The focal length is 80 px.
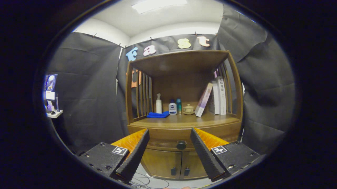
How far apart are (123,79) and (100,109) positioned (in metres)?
0.624

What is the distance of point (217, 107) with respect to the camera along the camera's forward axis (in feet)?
1.522

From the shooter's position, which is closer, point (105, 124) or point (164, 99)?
point (164, 99)

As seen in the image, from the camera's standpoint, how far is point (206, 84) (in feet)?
2.127

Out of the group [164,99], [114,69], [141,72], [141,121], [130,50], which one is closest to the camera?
[141,121]

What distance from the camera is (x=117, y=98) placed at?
113.7cm

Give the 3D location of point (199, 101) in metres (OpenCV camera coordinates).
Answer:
(0.212, 0.049, 0.603)

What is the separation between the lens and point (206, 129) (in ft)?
0.965

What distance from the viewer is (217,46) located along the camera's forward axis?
2.983 ft

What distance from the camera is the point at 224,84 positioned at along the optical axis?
1.433ft

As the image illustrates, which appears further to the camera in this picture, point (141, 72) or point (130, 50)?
point (130, 50)

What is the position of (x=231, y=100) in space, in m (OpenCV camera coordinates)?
(0.335, 0.031, 0.373)

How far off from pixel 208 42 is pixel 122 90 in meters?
1.593

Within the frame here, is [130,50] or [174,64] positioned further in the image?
[130,50]

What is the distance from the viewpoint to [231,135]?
0.262 metres

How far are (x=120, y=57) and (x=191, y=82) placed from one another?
139.6 cm

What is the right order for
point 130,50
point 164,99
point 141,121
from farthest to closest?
point 130,50 > point 164,99 > point 141,121

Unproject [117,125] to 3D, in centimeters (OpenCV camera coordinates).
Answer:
(-80.7, 51.5, 102.9)

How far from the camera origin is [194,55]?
37.7 centimetres

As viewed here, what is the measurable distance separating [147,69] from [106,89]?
87.4 cm

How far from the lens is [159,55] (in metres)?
0.383

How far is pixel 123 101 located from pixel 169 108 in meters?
0.839

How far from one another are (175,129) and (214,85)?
0.376 metres
